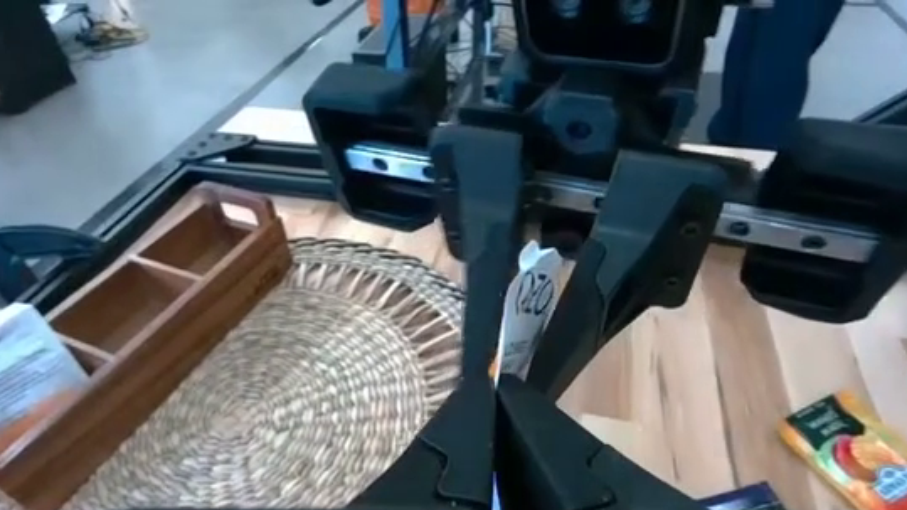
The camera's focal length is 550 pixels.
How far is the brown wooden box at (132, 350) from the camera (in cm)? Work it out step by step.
Physical span ≈ 9.5 cm
Edge pixels: (74, 294), (172, 389)
Span in pixels = √((172 - 74)² + (389 - 294)²) = 136 px
Depth = focal length × physical span / span in pixels = 550 × 9.5 / 136 = 38.4 cm
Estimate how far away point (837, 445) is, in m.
0.322
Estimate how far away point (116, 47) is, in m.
3.420
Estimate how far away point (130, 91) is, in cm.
292.0
